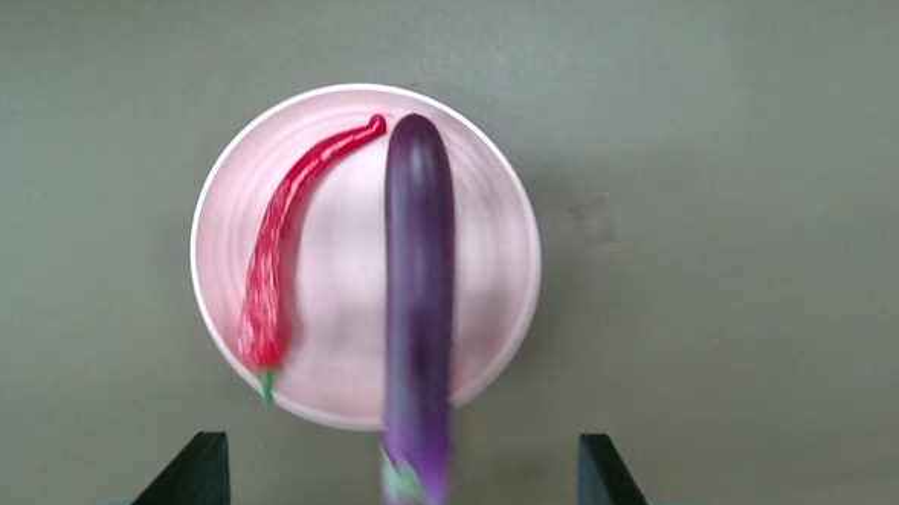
the long glossy purple eggplant at (418, 200) up/down offset (gripper frame) (inches; positive means down):
-2.5
the plate at (331, 380) distance (gripper tips) (inches):
8.2
tool tip to the long glossy purple eggplant at (418, 200) along axis (inches):
3.1
